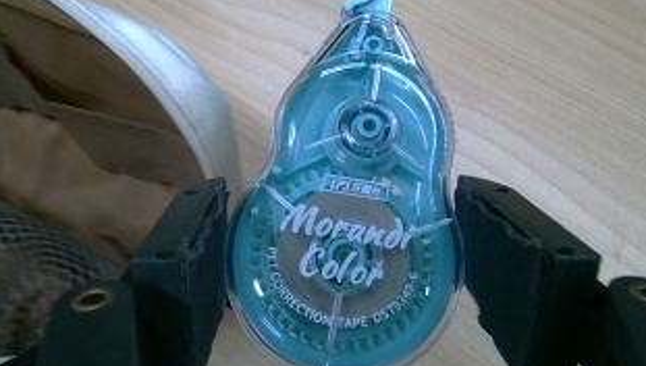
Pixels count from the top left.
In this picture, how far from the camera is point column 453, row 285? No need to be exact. 9 centimetres or so.
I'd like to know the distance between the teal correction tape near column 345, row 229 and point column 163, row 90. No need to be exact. I get 6 centimetres.
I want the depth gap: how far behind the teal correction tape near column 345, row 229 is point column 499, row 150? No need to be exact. About 14 centimetres further away.
